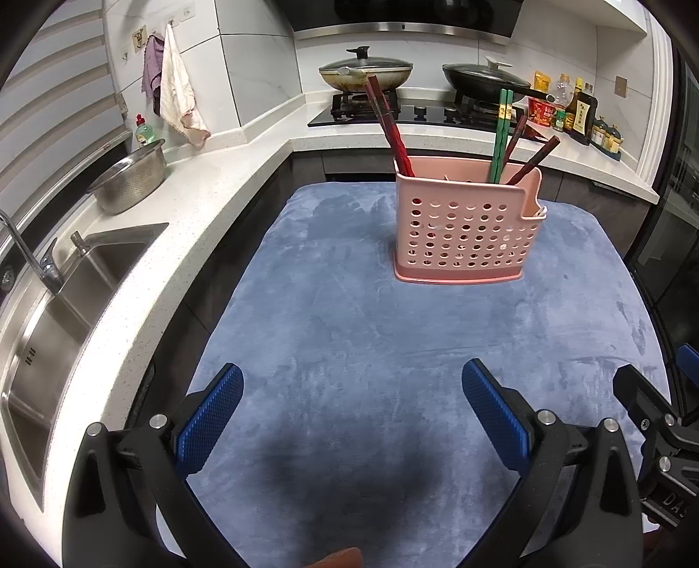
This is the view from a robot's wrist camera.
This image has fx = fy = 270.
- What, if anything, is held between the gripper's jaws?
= Nothing
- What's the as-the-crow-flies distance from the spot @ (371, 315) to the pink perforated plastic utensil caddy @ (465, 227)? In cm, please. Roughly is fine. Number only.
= 15
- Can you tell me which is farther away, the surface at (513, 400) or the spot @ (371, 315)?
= spot @ (371, 315)
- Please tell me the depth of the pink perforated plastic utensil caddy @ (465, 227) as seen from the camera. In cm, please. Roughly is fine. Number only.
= 27
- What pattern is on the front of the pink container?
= Rows of small round holes
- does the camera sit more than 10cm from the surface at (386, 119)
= Yes
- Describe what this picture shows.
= Black gripper jaws with blue pads reach over a mottled blue-grey surface with a pink basket of chopsticks on it, in a kitchen with a sink on the left and two lidded pans on a stove at the back.
